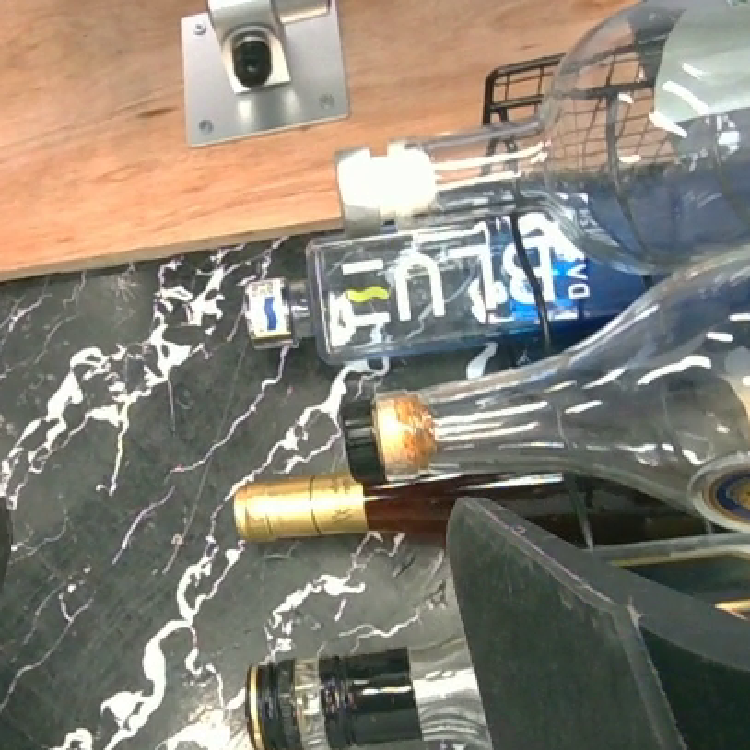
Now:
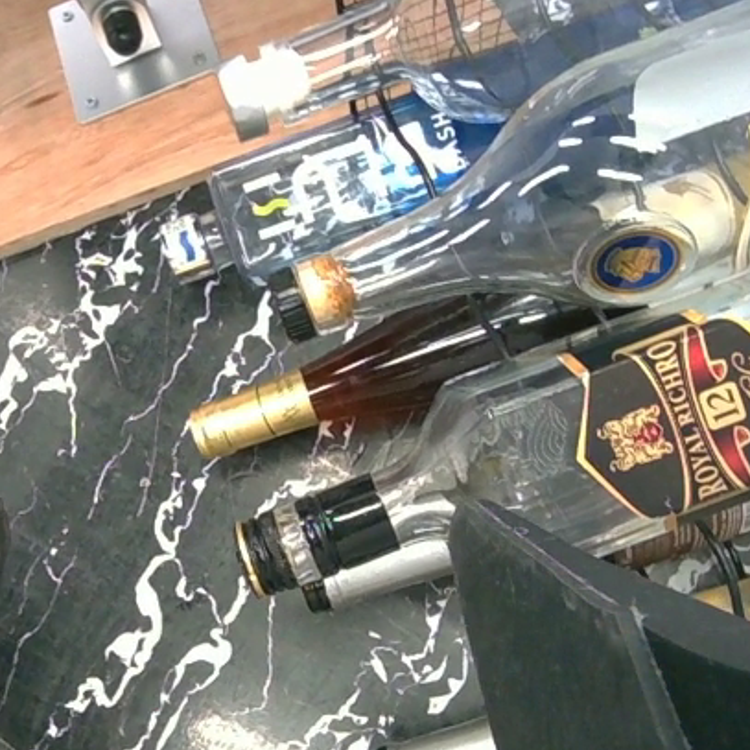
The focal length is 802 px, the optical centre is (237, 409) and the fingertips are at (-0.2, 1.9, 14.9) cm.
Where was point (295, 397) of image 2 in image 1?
[350, 500]
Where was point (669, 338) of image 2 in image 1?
out of view
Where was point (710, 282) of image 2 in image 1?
out of view
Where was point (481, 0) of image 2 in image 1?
[647, 134]
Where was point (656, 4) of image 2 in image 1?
out of view
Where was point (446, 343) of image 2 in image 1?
[529, 482]
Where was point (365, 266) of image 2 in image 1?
[454, 406]
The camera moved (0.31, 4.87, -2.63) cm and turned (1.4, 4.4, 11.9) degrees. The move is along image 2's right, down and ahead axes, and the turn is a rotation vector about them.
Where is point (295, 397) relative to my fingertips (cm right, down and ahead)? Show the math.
Match in image 1: (350, 500)
Lens distortion: small
With the camera's turn undone = (350, 500) rotated by (-1.4, -4.4, -11.9) degrees = (307, 500)
Shift in y = 500 - 397 = 103 px
Pixels from centre = 500 - 409 = 91 px
Depth = (focal length * move down - pixels from centre * move ahead) / shift = (802 * 4.87 - 91 * (-2.63)) / 103 = (3905.74 - (-239.33)) / 103 = 4145.07 / 103 = 40.2 cm
Right of the camera = (x - centre x) * depth / focal length = (295 - 237) * 40.2 / 802 = 2.9 cm
Down from the camera = (y - centre y) * depth / focal length = (397 - 409) * 40.2 / 802 = -0.6 cm
From the fingertips = (right, down, depth) - fingertips = (2.9, -0.6, 40.2) - (-0.2, 1.9, 14.9) = (3.1, -2.5, 25.3) cm
If I closed now, would that point be between the fingertips? no
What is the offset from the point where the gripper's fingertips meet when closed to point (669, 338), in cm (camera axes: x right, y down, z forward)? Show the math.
Match in image 1: out of view, so can't triangulate
Estimated depth ≈ 24.2 cm
Right of the camera ≈ 13.2 cm
Down from the camera ≈ -2.2 cm
From the fingertips = (right, down, depth) - fingertips = (13.2, -2.2, 24.2) - (-0.2, 1.9, 14.9) = (13.4, -4.1, 9.3) cm
If I closed now, would that point be between the fingertips? no
